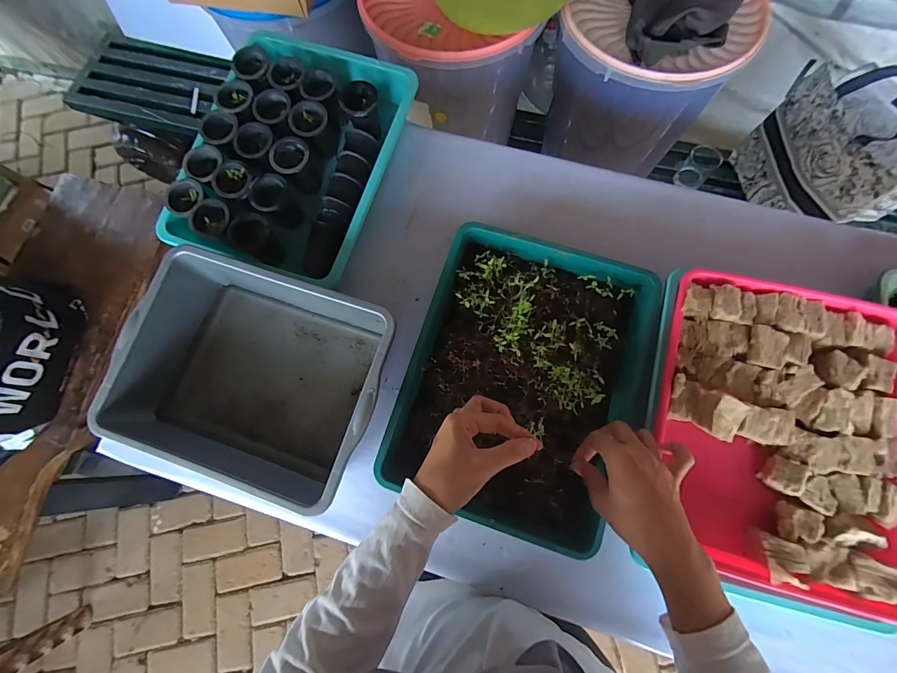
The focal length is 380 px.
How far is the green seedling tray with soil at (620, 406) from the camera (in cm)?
46.4
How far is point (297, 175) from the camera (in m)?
0.492
